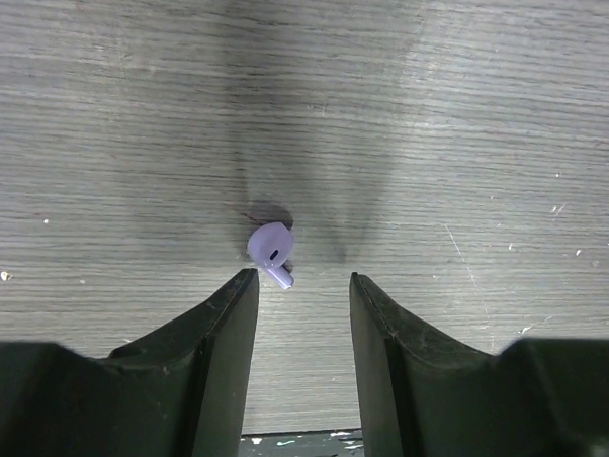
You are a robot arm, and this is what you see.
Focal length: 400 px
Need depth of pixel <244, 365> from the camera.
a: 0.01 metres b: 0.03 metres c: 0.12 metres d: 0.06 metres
c
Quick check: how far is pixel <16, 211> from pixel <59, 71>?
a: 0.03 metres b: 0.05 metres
b
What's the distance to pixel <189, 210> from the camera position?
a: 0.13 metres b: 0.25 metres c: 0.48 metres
a
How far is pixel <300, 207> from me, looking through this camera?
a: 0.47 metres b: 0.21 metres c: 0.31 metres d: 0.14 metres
d
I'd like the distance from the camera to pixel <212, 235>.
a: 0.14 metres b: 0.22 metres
a
